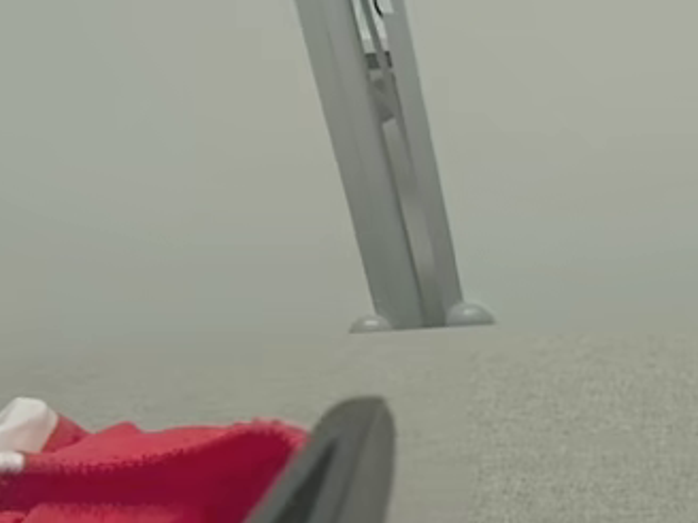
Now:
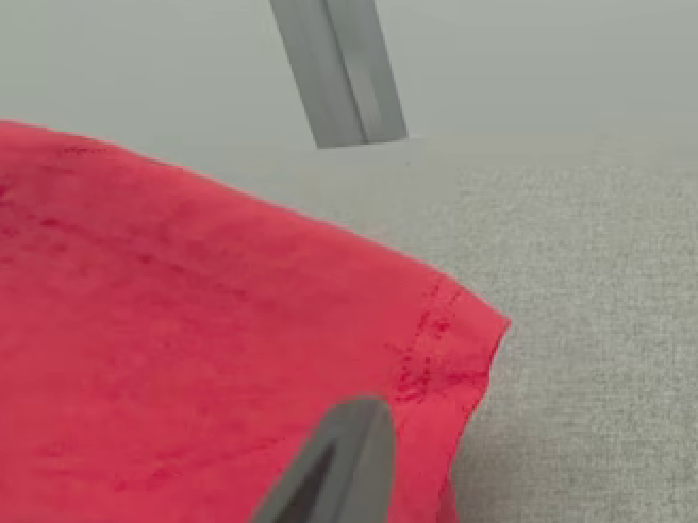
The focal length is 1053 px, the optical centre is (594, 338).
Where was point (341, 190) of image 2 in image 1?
[405, 383]
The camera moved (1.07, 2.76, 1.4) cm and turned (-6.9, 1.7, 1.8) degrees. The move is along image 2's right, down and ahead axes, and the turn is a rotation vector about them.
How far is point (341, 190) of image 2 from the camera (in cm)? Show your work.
In image 1: (405, 383)
Lens distortion: small
Without the rotation = (405, 383) rotated by (6.9, -1.7, -1.8) degrees = (372, 262)
Shift in y = 262 - 190 = 72 px
Pixels from centre = 262 - 338 = -76 px
Depth = (focal length × move down - pixels from centre × move ahead) / shift = (1053 × 2.76 - (-76) × 1.4) / 72 = (2906.28 - (-106.4)) / 72 = 3012.68 / 72 = 41.8 cm
